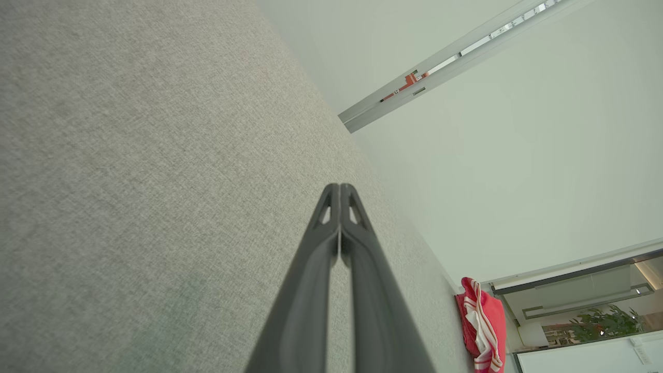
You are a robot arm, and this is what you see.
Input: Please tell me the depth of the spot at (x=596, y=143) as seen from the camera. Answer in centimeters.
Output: 69.8 centimeters
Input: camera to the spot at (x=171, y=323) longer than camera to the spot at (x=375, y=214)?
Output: no
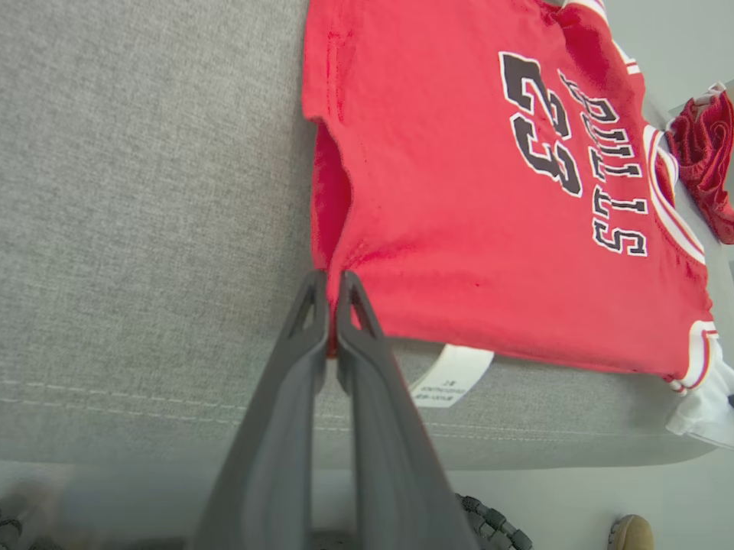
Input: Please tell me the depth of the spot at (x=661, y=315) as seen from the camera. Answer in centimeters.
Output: 30.7 centimeters
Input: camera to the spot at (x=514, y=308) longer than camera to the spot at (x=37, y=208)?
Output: yes
